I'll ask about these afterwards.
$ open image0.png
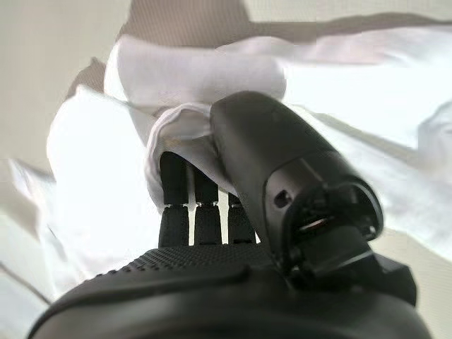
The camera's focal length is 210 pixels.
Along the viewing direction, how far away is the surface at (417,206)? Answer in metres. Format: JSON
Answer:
{"estimate_m": 0.134}
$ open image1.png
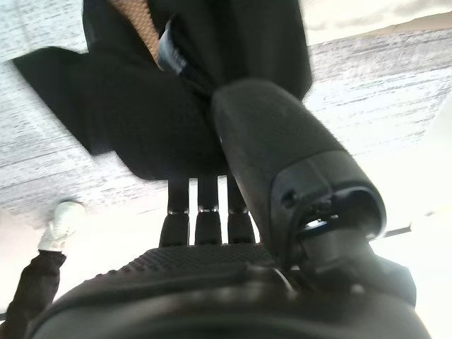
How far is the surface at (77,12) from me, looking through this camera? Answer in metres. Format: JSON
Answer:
{"estimate_m": 0.704}
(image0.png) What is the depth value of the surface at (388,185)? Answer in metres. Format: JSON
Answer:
{"estimate_m": 0.133}
